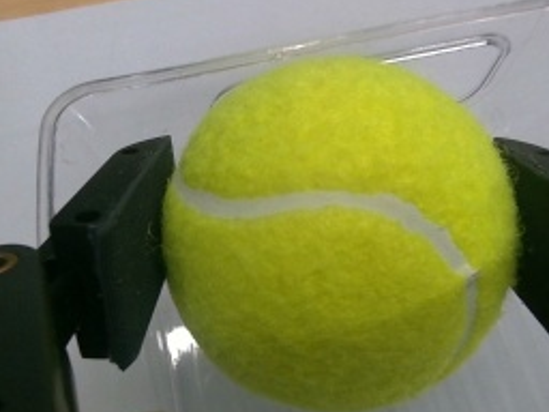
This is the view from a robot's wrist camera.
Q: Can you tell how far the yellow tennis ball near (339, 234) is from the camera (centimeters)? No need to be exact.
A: 7 cm
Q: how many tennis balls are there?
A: there's one tennis ball.
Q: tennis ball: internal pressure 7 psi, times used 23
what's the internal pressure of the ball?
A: 7 psi
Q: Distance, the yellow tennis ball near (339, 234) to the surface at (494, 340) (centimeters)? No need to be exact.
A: 11 cm
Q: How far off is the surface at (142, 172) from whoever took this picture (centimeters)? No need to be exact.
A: 9 cm
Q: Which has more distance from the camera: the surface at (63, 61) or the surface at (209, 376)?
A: the surface at (63, 61)
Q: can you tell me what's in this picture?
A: a fuzzy yellow tennis ball with a pale curved seam sits between two black gripper fingers, with a clear plastic tray behind it on a pale surface.
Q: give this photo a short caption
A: tennis ball between gripper fingers
